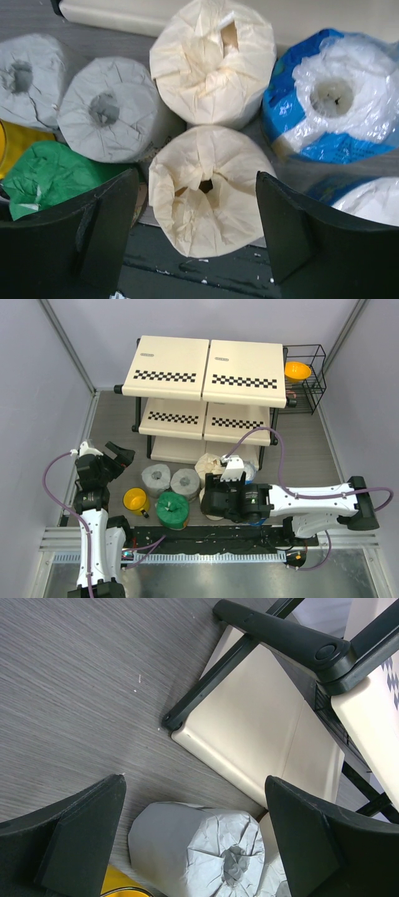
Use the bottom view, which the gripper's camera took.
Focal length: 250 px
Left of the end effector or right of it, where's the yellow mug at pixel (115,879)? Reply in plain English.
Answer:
Hmm, left.
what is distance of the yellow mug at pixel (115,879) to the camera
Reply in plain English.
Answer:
20 cm or so.
